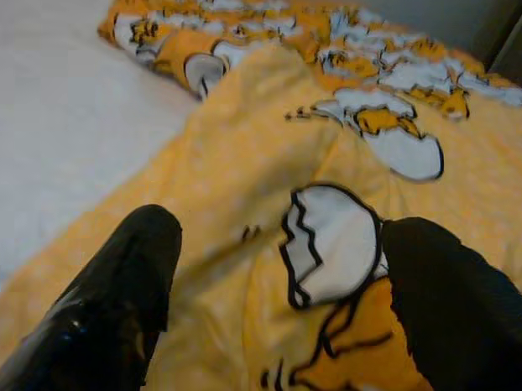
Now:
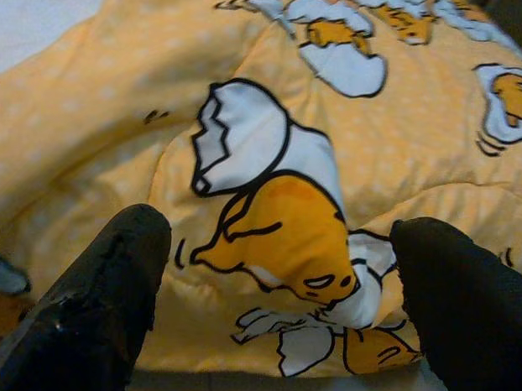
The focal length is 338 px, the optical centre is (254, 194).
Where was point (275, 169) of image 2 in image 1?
[375, 273]
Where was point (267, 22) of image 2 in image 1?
[338, 126]
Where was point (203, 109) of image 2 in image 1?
[287, 216]
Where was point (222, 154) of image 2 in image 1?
[314, 262]
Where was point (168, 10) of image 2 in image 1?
[244, 127]
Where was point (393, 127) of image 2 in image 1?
[470, 208]
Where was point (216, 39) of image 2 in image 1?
[295, 149]
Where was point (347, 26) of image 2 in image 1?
[390, 110]
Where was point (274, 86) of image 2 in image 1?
[353, 186]
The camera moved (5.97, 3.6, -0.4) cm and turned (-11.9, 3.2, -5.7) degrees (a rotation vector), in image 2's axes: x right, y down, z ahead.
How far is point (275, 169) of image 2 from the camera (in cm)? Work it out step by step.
Match in image 1: (375, 273)
Lens distortion: small
Corrected for the turn = (375, 273) rotated by (11.9, -3.2, 5.7) degrees = (346, 211)
Shift in x = 346 - 275 = 71 px
Pixels from centre = 346 - 254 = 92 px
Depth = (focal length × move right - pixels from centre × move ahead) / shift = (338 × 5.97 - 92 × (-0.4)) / 71 = (2017.86 - (-36.8)) / 71 = 2054.66 / 71 = 28.9 cm
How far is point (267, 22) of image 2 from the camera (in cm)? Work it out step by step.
Match in image 1: (338, 126)
Lens distortion: small
Corrected for the turn = (338, 126) rotated by (11.9, -3.2, 5.7) degrees = (333, 59)
Shift in x = 333 - 267 = 66 px
Pixels from centre = 333 - 254 = 79 px
Depth = (focal length × move right - pixels from centre × move ahead) / shift = (338 × 5.97 - 79 × (-0.4)) / 66 = (2017.86 - (-31.6)) / 66 = 2049.46 / 66 = 31.1 cm
